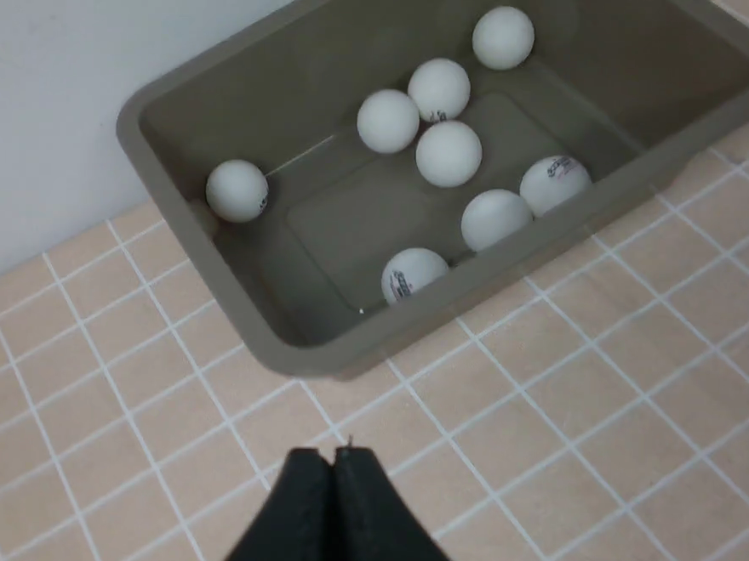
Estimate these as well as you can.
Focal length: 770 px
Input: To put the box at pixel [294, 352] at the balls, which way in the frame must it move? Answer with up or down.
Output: Up
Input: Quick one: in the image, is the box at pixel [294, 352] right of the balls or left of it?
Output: Left
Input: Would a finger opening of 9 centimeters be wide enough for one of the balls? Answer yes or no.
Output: Yes
